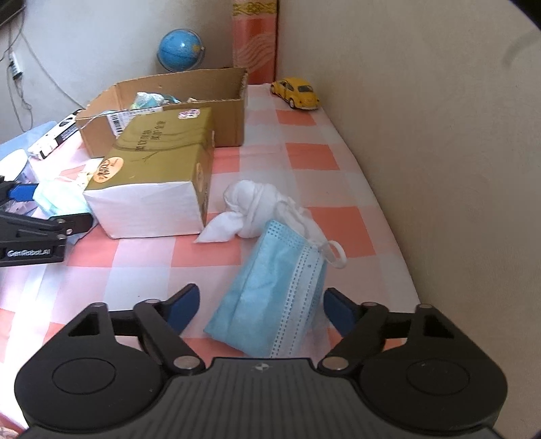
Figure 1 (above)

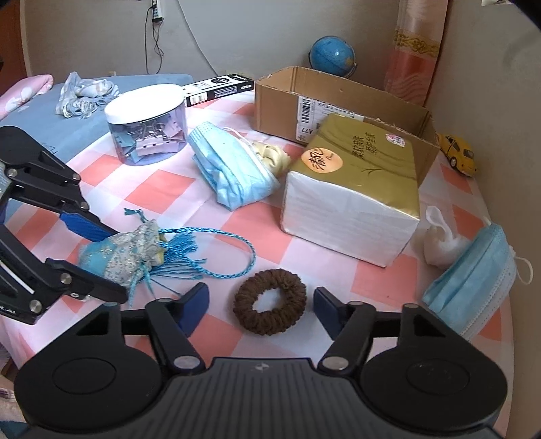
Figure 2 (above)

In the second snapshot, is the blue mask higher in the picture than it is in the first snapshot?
yes
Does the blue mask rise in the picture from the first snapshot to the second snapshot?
yes
